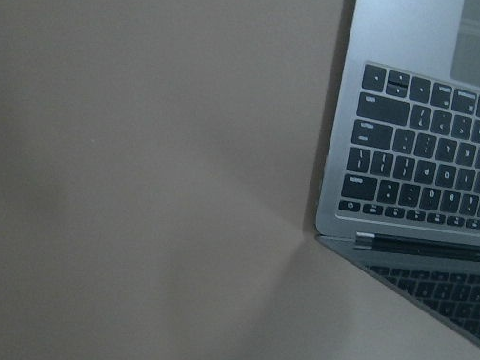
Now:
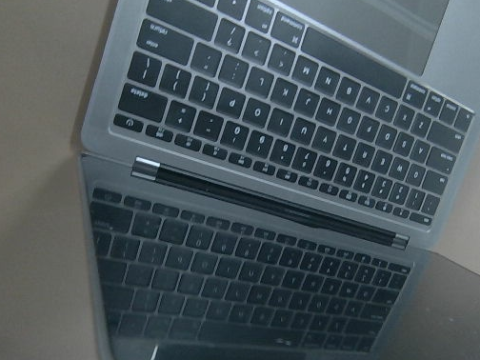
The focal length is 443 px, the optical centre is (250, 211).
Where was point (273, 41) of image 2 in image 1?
[454, 113]
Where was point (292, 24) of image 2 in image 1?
[467, 96]
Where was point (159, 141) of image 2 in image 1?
[373, 216]
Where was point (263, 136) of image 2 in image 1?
[452, 194]
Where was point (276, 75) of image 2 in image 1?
[459, 141]
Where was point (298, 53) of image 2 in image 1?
[474, 119]
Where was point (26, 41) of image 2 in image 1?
[270, 156]
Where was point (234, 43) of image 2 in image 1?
[424, 122]
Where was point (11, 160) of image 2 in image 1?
[264, 252]
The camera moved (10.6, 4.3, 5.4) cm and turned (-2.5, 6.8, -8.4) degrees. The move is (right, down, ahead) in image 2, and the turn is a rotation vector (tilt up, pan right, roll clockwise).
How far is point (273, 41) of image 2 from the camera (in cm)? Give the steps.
In image 1: (454, 113)
Lens distortion: small
Without the rotation = (454, 113) rotated by (2.5, -6.8, 8.4) degrees = (408, 124)
Parallax in x = 408 − 273 = 135 px
Pixels from centre = 408 − 250 = 158 px
Depth = (focal length × move right − pixels from centre × move ahead) ÷ parallax = (443 × 10.6 − 158 × 5.4) ÷ 135 = (4695.8 − 853.2) ÷ 135 = 3842.6 ÷ 135 = 28.5 cm
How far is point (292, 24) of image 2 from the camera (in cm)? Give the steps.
In image 1: (467, 96)
Lens distortion: small
Without the rotation = (467, 96) rotated by (2.5, -6.8, 8.4) degrees = (422, 110)
Parallax in x = 422 − 292 = 130 px
Pixels from centre = 422 − 250 = 172 px
Depth = (focal length × move right − pixels from centre × move ahead) ÷ parallax = (443 × 10.6 − 172 × 5.4) ÷ 130 = (4695.8 − 928.8) ÷ 130 = 3767 ÷ 130 = 29.0 cm
